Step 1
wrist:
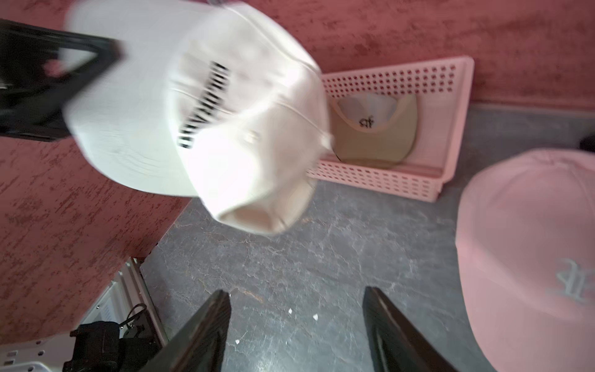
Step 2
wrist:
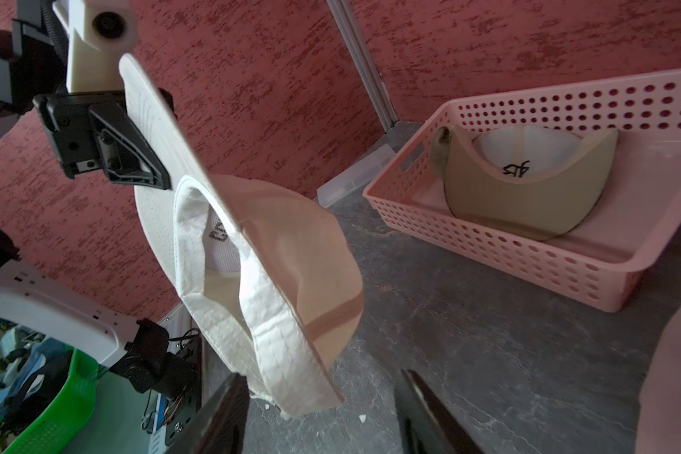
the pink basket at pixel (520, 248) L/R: Right.
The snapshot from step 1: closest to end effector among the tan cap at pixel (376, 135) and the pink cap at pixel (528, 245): The pink cap.
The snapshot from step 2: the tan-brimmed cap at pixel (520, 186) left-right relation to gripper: Right.
